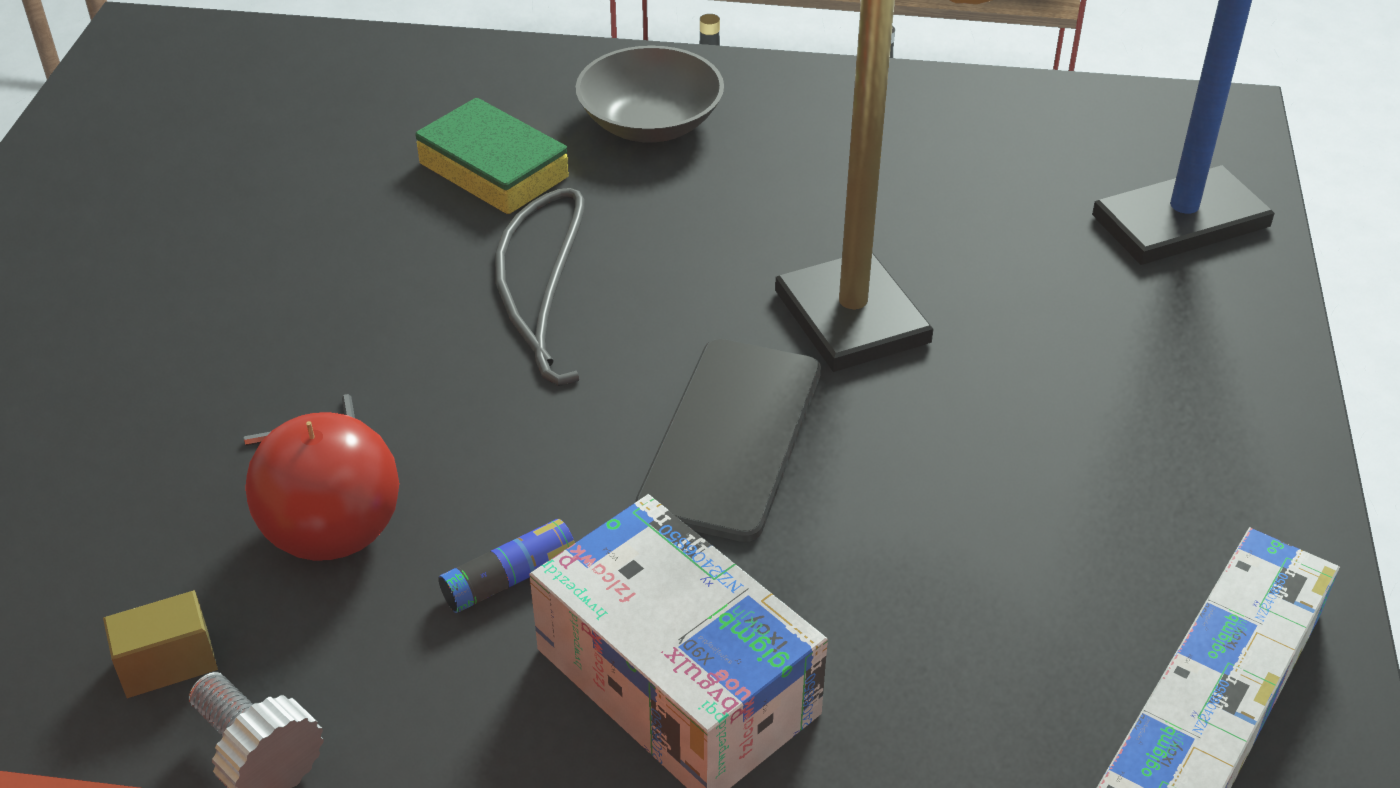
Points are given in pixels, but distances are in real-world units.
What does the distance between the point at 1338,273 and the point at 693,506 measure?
177.3cm

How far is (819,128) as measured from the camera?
117.1cm

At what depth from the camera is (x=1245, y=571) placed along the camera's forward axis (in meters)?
0.830

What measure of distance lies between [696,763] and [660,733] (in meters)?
0.025

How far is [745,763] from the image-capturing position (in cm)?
78.3

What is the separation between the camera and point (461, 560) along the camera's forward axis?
0.887 meters

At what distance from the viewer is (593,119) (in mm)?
1146

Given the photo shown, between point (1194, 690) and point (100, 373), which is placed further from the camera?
point (100, 373)

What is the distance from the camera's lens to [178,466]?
936 mm

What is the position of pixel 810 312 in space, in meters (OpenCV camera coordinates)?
(0.066, -0.049, 1.007)

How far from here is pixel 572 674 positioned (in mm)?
824

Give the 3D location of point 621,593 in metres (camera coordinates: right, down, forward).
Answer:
(-0.037, 0.094, 0.793)

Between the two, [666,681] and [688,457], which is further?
[688,457]

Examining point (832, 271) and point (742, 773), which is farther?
point (832, 271)

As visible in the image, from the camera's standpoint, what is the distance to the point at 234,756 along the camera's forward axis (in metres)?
0.752

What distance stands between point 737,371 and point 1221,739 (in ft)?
1.150

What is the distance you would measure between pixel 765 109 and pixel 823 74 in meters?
0.062
